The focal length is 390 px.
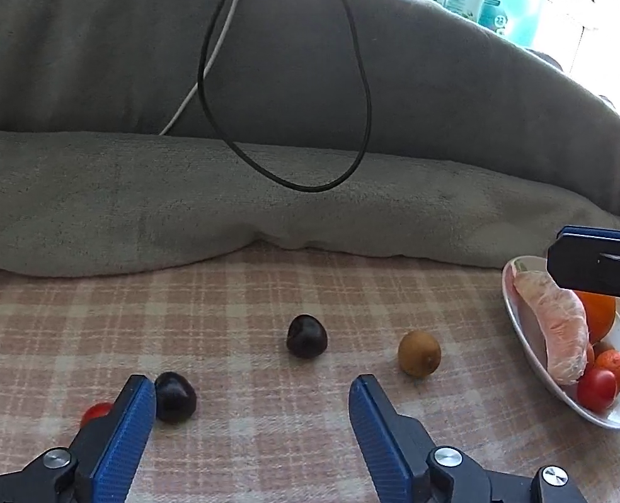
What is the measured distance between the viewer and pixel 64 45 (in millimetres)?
188

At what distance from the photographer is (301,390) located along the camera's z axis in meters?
0.198

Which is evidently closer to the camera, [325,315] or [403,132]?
[325,315]

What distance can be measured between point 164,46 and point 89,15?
5.6 cm

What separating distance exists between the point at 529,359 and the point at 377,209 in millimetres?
155

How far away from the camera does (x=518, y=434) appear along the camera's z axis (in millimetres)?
206

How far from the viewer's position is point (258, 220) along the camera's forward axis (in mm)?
251

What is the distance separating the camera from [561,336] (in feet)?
0.729

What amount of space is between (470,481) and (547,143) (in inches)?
15.06

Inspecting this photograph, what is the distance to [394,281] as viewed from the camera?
0.293 metres

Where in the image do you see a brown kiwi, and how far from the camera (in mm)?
(418, 354), 210 mm

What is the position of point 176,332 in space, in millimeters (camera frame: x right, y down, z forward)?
(-75, 45, 205)

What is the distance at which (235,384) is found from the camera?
0.192 meters

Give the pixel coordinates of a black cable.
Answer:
(357, 71)

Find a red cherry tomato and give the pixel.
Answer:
[94,412]

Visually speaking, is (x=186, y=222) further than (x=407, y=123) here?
No

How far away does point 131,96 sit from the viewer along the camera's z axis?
228 mm

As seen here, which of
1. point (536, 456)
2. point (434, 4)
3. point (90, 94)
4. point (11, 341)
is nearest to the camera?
point (11, 341)

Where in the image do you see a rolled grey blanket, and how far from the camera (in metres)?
(196, 203), 0.235 metres

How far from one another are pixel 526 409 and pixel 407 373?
3.85 inches

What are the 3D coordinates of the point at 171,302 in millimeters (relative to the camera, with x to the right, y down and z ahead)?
(-83, 30, 222)
